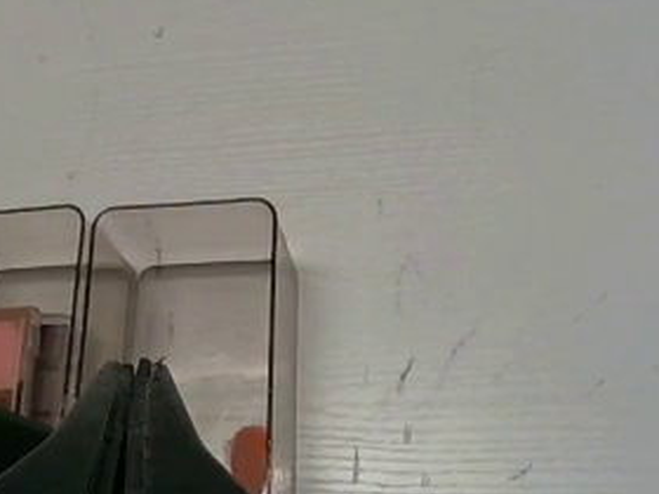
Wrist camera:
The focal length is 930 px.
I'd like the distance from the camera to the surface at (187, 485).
9.3 centimeters

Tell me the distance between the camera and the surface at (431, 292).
41.1 centimeters

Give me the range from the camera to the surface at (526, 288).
40.8 centimeters

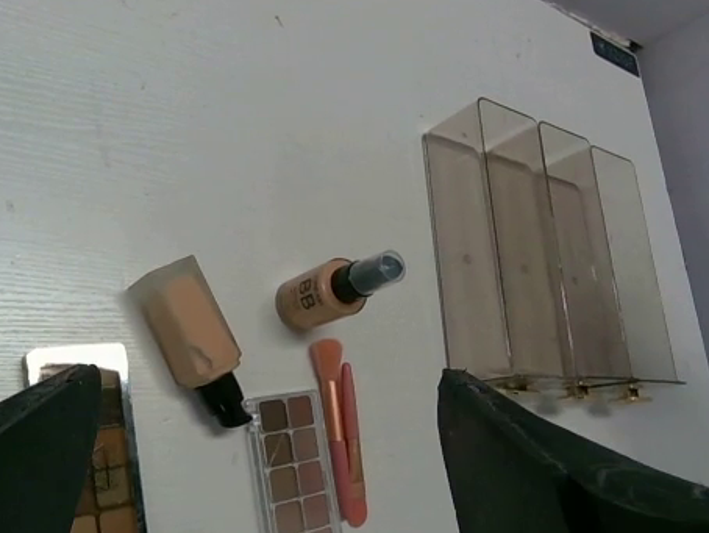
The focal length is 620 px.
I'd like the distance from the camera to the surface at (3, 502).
9.2 centimeters

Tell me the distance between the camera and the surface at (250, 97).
44.1 centimeters

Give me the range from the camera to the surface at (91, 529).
28.8 centimeters

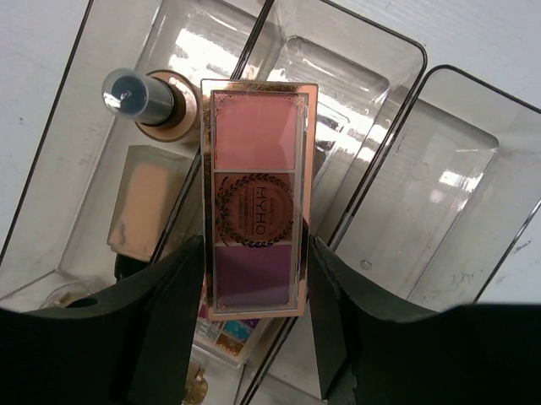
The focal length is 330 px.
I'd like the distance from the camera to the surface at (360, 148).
21.5 centimeters

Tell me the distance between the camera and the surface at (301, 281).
14.7 centimeters

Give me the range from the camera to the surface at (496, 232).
21.7 centimeters

